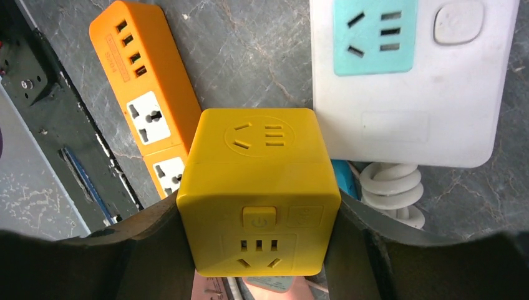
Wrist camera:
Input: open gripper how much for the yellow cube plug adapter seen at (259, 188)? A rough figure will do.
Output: 0.06 m
